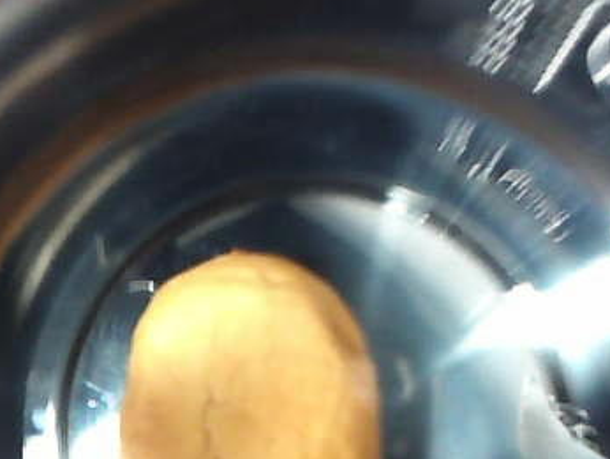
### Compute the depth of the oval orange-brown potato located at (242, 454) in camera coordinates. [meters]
About 0.113m.

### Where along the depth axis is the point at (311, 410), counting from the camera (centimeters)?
About 11.6cm.

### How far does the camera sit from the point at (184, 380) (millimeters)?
About 118mm.

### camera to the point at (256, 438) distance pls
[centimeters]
About 11.4cm.

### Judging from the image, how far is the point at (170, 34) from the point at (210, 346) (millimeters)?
About 82mm.

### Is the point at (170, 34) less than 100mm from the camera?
No.

